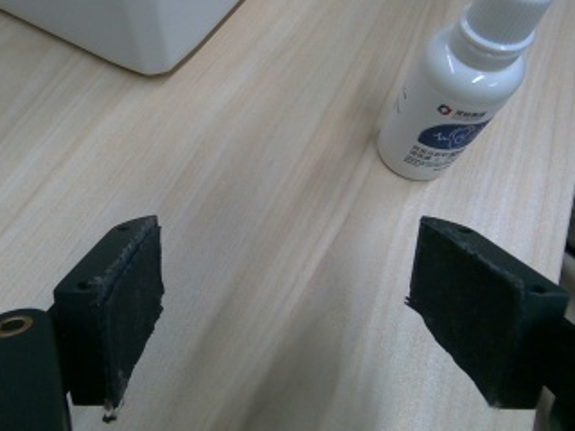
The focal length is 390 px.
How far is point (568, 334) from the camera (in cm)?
6.4
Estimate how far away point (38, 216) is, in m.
0.15
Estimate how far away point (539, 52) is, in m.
0.19
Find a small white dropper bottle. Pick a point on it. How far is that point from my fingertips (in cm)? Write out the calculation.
Where the fingertips would meet: pixel (286, 241), depth ≈ 11.4 cm
Small white dropper bottle: pixel (448, 99), depth ≈ 11.6 cm
Ahead = object depth - fingertip depth = 11.6 - 11.4 = 0.2 cm
Right of the fingertips ≈ 4.9 cm
Down from the fingertips ≈ -4.2 cm
Total distance = √(ahead² + right² + down²) = √(0.2² + 4.9² + (-4.2)²) = 6.5 cm
